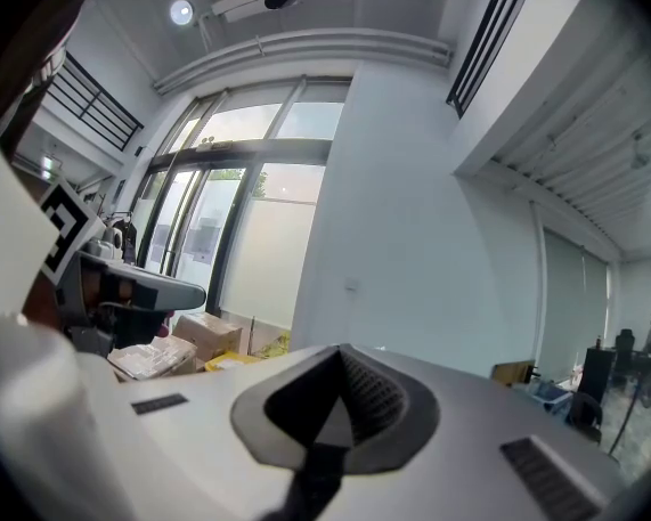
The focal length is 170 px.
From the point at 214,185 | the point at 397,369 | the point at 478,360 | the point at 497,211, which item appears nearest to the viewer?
the point at 397,369

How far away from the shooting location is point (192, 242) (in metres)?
1.787

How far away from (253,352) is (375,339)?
1131 millimetres

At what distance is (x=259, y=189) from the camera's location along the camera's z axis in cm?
186.7

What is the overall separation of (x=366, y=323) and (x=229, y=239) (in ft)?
5.150

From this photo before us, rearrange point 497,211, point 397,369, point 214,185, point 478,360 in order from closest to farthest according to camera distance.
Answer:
point 397,369, point 478,360, point 497,211, point 214,185

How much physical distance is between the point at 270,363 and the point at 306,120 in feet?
9.052

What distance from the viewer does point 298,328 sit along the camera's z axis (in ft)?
3.853

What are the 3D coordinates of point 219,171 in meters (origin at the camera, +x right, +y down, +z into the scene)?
(-1.434, -1.175, 1.970)

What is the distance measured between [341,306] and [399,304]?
0.420m

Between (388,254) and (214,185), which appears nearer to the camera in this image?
(388,254)

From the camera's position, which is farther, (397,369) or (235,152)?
(235,152)

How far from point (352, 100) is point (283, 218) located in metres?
1.635

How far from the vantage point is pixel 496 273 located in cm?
108.4

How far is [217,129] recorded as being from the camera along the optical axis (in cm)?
216.9

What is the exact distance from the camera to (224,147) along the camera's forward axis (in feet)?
6.479

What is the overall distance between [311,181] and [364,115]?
0.944m

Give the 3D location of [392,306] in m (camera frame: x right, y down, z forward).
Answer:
(0.478, 0.329, 1.151)

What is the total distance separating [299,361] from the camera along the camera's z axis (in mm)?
80

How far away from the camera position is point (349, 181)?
1359 mm

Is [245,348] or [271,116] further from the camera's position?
[271,116]

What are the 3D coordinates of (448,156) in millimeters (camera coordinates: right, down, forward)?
(1215, -1047, 1309)

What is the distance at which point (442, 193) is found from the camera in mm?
1257
